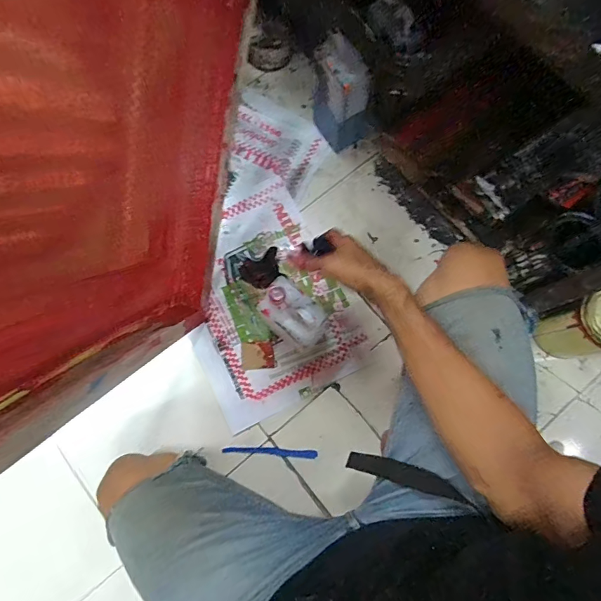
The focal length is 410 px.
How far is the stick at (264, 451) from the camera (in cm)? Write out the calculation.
Edge pixels: (222, 449), (318, 455)
True size ~ 17.3 cm
Size in the image = sqrt((318 - 222)**2 + (455 - 449)**2) = 96 px
Distance = focal length * true size / size in the image = 410 * 17.3 / 96 = 73.9 cm
